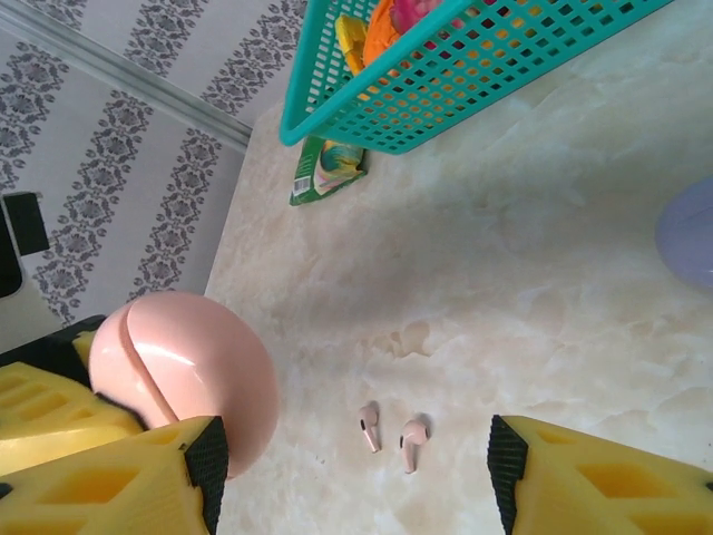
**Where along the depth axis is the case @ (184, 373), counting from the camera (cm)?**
That's 9.5cm.

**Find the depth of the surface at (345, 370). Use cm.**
37.0cm.

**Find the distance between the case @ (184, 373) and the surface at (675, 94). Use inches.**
roughly 10.5in

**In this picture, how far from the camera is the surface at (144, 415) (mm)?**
Maybe 100mm.

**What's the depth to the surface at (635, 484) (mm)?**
It's 69mm away.

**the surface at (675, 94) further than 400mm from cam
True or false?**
false

